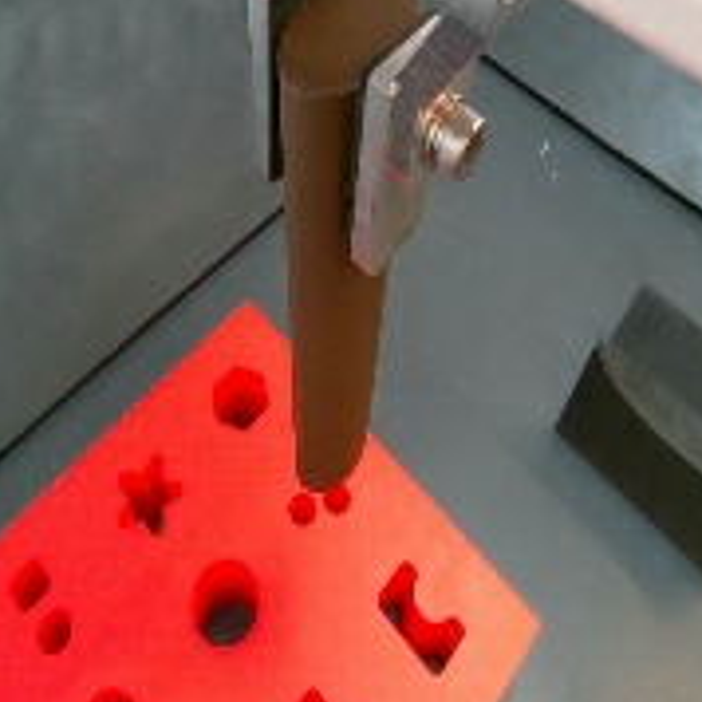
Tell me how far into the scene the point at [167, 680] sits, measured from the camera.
30.5 centimetres.
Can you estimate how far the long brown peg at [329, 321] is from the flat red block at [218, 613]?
24.1 centimetres.
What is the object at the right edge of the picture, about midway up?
A dark block with a curved side
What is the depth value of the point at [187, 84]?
45.9 centimetres.
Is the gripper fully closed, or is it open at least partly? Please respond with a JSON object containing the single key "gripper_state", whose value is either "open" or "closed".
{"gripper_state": "open"}
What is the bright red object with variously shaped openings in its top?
It is a flat board with holes of different shapes cut into it.
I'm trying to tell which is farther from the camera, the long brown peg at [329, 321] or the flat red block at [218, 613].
The flat red block.
